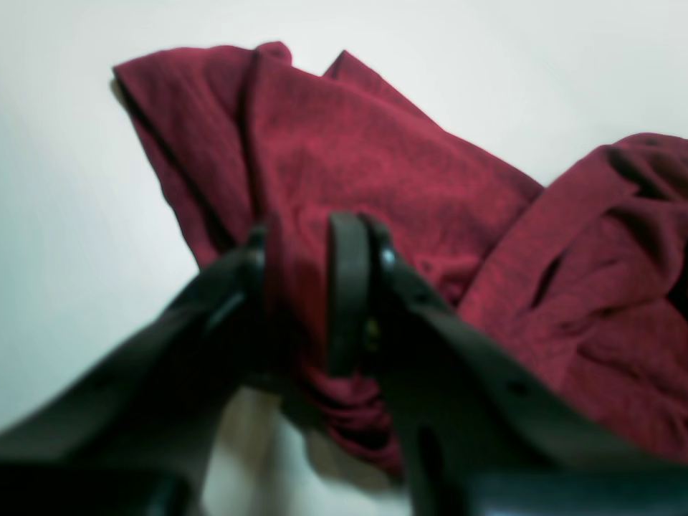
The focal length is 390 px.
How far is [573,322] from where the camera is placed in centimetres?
17.4

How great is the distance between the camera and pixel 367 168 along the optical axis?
0.16 metres

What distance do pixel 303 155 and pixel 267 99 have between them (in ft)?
0.08

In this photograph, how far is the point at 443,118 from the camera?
0.663 feet

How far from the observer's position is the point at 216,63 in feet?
0.50

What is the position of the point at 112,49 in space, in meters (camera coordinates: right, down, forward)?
(-0.097, -0.087, 0.155)

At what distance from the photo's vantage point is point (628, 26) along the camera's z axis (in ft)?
0.90

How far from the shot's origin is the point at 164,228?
14.6 cm

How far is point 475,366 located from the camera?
0.218 feet

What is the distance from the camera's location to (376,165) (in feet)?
0.54

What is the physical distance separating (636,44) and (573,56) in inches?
2.41

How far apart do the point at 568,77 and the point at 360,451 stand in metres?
0.24

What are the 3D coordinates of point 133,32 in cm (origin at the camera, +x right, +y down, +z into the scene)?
(-9.0, -9.7, 15.9)

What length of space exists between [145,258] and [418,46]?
0.17m

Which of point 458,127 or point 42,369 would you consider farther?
point 458,127

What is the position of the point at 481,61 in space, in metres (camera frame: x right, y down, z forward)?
(0.074, -0.107, 0.221)

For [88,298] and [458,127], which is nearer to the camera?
[88,298]

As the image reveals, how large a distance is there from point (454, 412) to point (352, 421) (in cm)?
7.8

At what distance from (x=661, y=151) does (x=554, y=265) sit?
93 millimetres

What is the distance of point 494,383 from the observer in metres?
0.06

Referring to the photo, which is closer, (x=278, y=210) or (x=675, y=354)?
(x=278, y=210)
